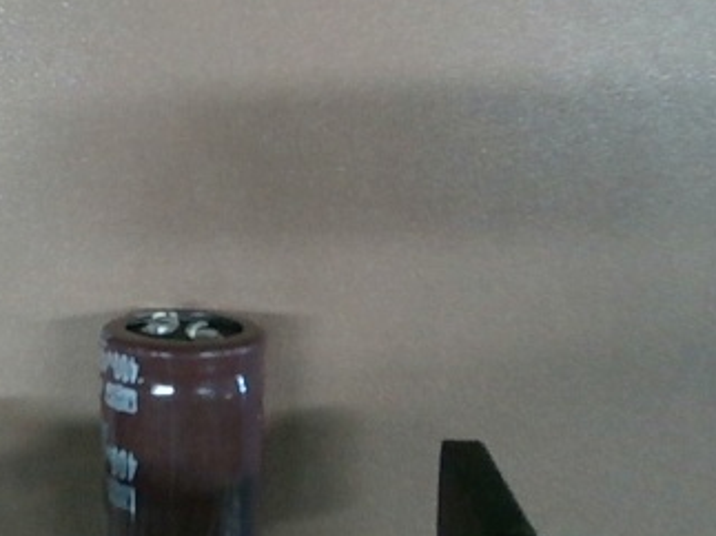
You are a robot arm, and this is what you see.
How far does the camera sit from the dark brown electrolytic capacitor?

0.142 meters, roughly.

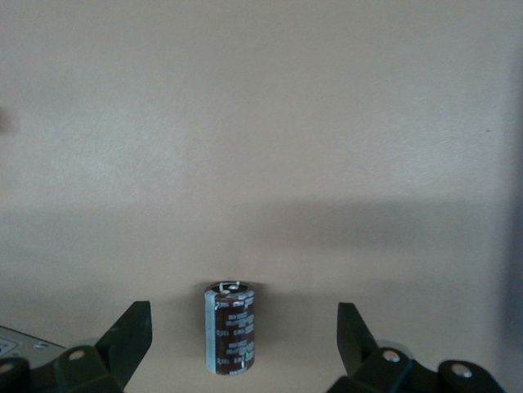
How far does the camera sit from the brown capacitor?

0.177 meters, roughly.

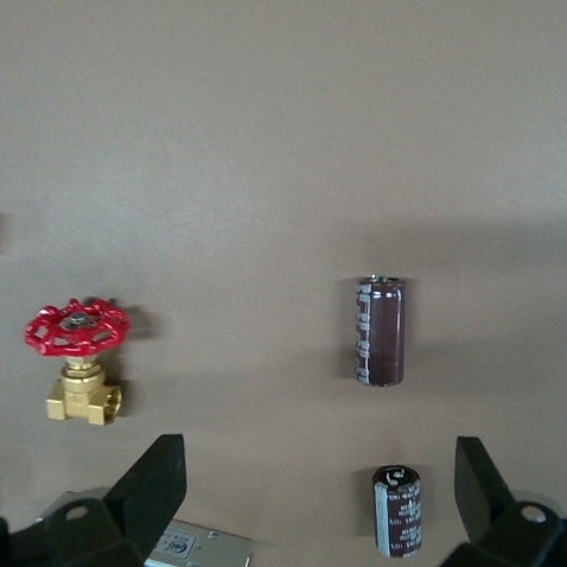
How far does the camera sit from the red-handled brass valve located at <78, 373>?

0.266 meters, roughly.

